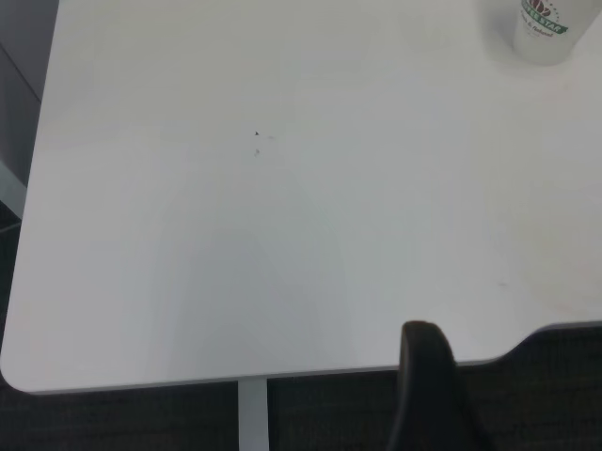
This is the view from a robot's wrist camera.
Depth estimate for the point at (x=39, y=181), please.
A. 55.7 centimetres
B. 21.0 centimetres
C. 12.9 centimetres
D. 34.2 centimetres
A.
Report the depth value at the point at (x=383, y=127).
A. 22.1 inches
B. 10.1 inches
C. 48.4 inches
A.
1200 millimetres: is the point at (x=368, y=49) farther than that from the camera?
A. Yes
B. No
B.
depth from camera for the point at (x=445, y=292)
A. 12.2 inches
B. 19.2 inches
B.
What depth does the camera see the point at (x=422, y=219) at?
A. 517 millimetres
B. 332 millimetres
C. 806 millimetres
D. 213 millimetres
A.
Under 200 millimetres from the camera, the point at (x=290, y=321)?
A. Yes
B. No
B.
